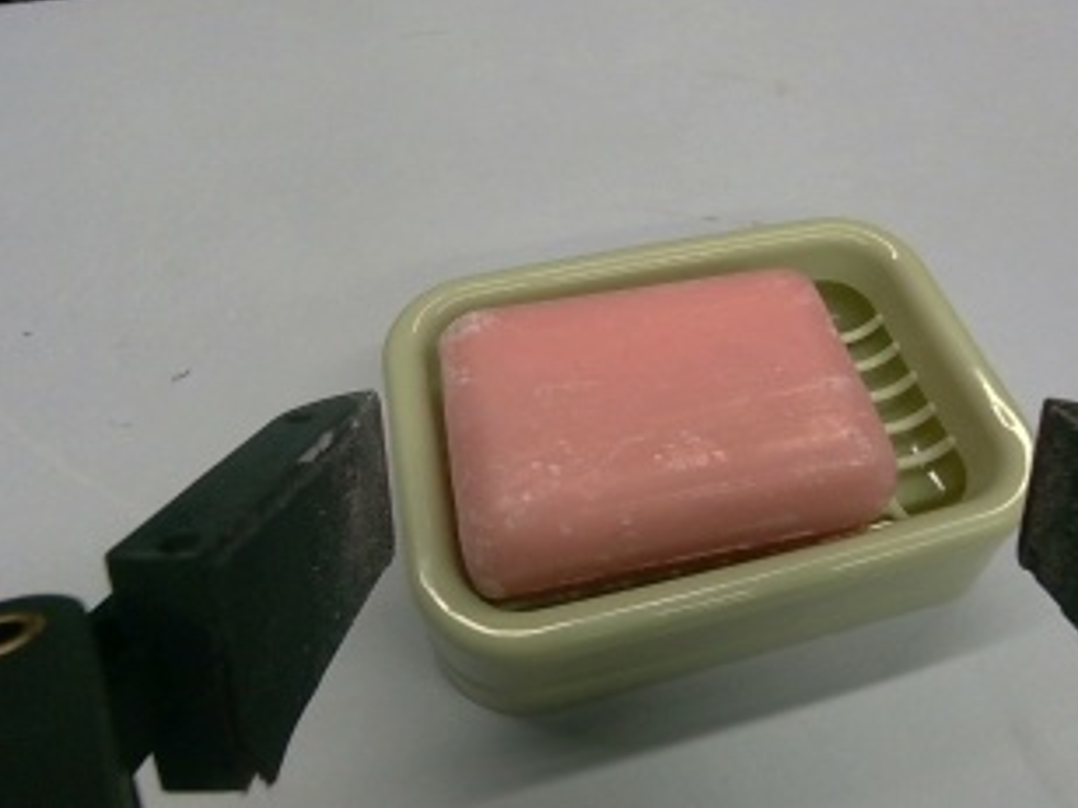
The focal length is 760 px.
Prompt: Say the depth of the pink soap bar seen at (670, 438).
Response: 12.8 cm

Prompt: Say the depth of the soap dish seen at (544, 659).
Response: 12.5 cm

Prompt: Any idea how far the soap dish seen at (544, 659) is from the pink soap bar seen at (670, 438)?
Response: 4.2 cm

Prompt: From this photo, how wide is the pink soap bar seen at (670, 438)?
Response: 5.3 cm

